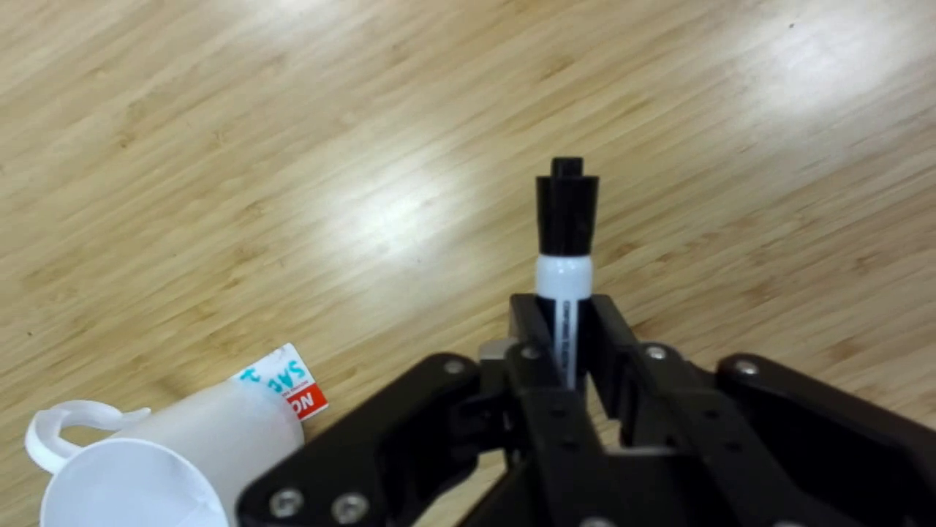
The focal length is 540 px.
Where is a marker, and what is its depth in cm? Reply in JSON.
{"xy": [567, 189], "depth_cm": 15.1}
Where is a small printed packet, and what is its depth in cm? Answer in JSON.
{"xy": [281, 372], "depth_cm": 26.4}
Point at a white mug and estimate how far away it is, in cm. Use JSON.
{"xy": [161, 476], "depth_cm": 21.7}
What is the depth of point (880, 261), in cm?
23.8
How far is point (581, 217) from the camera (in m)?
0.153
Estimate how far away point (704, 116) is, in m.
0.237
